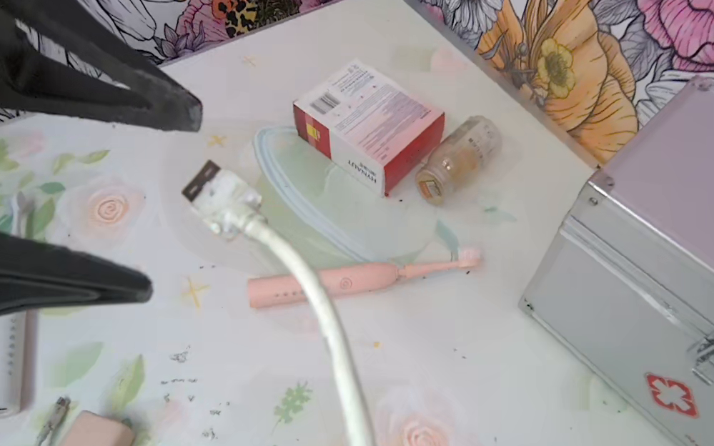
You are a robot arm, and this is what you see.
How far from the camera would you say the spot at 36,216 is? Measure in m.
Roughly 0.505 metres from the viewpoint.

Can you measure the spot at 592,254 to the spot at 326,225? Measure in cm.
Estimated: 25.5 centimetres.

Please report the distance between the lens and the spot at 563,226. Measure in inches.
13.6 inches, roughly.

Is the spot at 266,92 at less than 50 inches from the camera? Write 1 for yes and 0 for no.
1

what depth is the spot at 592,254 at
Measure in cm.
About 33.7 centimetres from the camera.

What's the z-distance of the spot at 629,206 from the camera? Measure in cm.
Depth: 29.9 centimetres.

